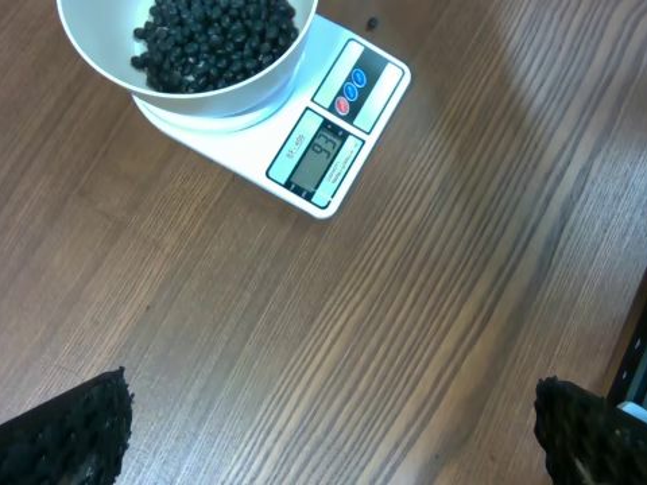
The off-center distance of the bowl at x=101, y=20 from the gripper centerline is 16.9 cm to the left.
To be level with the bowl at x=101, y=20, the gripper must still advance 26.9 cm.
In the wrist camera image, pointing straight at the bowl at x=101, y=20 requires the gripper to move up.
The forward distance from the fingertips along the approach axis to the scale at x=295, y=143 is 27.2 cm.
